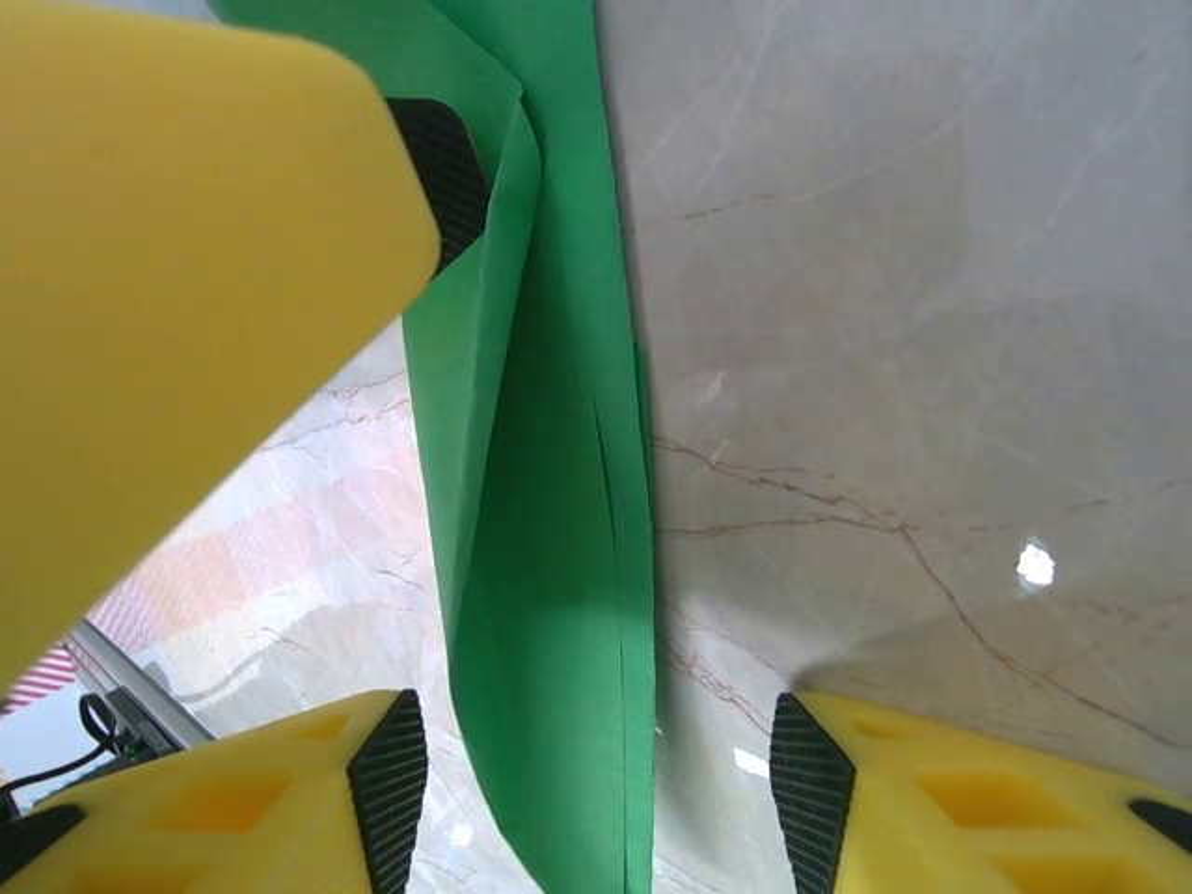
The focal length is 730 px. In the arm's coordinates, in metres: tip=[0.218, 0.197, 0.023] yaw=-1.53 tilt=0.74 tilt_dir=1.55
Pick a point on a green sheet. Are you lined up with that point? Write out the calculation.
Green sheet: pixel (531, 419)
Going straight down, the gripper lands at: (657, 676)
Gap right in the picture ≈ -0.023 m
Gap up in the picture ≈ 0.033 m
Picture right, in the arm's axes = (cos(yaw), sin(yaw)) = (cos(-1.53), sin(-1.53)) = (0.041, -0.999)
Picture up, in the arm's axes = (-sin(yaw), cos(yaw)) = (0.999, 0.041)
Move = gap right × picture right + gap up × picture up = -0.023 × (0.041, -0.999) + 0.033 × (0.999, 0.041) = (0.032, 0.024) m
New position = tip + move = (0.218, 0.197) + (0.032, 0.024) = (0.250, 0.221) m
Length of the move = √(0.032² + 0.024²) = 0.040 m
Lined up (within 0.02 m)? 0.040 ≥ 0.02, so no
